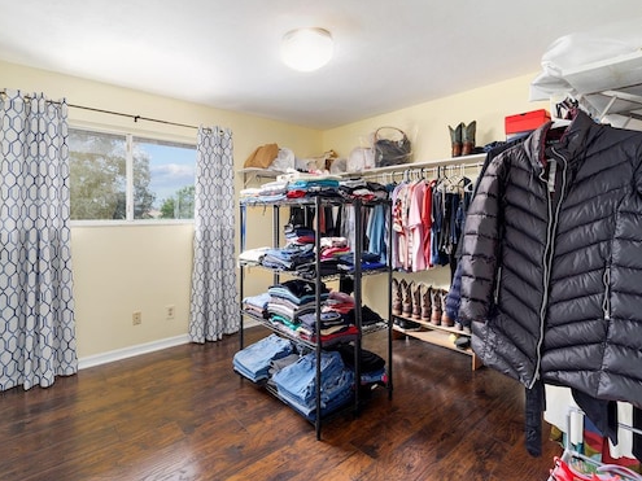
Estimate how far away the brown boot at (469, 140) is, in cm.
301.2
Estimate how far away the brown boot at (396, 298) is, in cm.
354.7
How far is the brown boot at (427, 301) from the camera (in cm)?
330.5
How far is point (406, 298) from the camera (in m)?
3.47
